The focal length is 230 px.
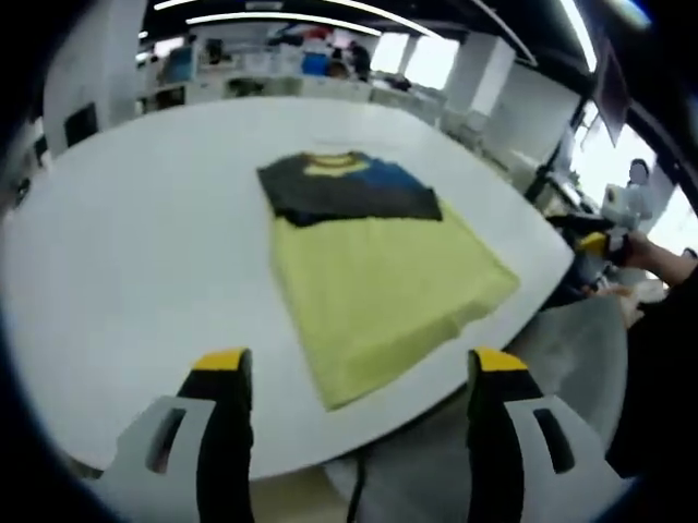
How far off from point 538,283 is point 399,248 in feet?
1.077

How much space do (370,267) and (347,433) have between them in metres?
0.192

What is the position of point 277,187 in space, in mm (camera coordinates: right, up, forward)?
(-130, 111, 349)

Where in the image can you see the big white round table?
(131, 218)

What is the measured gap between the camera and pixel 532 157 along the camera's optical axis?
3.391 m

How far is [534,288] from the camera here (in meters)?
0.361

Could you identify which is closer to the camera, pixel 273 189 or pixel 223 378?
pixel 223 378

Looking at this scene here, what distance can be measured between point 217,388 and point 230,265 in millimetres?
201

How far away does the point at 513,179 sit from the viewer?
197.5 cm

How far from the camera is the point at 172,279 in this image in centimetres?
20.4

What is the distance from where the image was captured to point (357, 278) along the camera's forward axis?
0.892 ft

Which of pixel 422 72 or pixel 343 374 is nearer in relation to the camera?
pixel 343 374

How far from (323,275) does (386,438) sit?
189 millimetres

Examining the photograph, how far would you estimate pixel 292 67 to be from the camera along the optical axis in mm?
1712

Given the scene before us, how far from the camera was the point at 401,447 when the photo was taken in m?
0.160

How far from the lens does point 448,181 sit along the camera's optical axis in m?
0.564

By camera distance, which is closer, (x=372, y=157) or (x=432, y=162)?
(x=372, y=157)

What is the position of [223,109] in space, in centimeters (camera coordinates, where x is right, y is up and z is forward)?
(-49.0, 53.5, 61.2)
